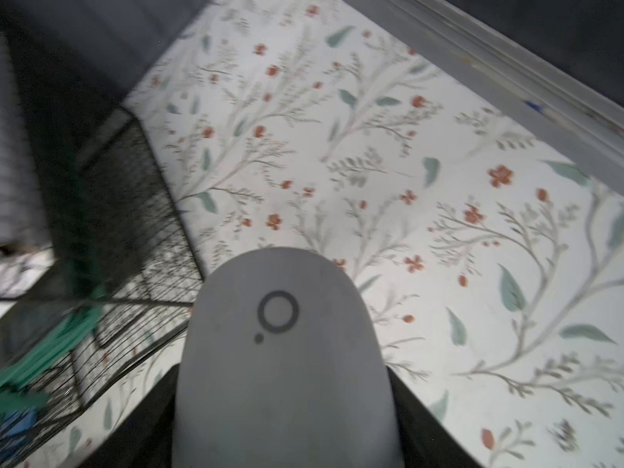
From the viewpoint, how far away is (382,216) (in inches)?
9.62

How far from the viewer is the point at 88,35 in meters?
0.32

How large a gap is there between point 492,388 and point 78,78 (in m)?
0.58

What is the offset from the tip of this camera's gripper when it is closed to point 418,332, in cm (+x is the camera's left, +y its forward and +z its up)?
(-9.3, 12.5, -2.4)

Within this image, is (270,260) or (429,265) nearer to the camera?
(270,260)

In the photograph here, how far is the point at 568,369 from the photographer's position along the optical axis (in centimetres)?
19.5

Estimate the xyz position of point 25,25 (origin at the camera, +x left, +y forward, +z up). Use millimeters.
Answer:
(351, 279, 238)

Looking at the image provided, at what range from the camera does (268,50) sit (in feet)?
1.03

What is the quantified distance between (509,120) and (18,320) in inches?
15.08

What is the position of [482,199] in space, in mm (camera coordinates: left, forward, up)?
(-135, 227, 26)

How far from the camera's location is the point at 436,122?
247mm

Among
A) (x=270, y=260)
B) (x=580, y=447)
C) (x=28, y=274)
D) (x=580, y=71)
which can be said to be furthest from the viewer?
(x=580, y=71)

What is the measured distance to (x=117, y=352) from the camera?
292 millimetres

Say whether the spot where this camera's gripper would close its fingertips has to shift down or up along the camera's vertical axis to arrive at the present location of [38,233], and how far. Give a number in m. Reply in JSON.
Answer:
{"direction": "up", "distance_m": 0.049}

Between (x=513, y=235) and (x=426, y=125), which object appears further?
(x=426, y=125)

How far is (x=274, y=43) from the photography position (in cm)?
31.3

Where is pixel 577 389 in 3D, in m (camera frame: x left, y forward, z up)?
(-0.171, 0.193, -0.094)

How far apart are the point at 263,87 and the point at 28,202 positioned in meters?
0.25

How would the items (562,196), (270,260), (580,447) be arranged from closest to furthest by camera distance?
(270,260) → (580,447) → (562,196)

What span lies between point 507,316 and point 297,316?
0.679 feet

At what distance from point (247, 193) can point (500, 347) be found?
25.1 cm

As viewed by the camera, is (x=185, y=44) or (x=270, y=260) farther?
(x=185, y=44)

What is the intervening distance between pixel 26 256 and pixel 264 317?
0.545 ft

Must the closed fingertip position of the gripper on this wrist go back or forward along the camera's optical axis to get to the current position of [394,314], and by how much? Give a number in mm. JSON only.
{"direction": "forward", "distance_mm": 132}

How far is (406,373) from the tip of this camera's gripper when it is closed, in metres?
0.16

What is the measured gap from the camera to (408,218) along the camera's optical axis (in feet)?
0.78

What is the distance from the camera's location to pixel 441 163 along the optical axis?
24.0 centimetres
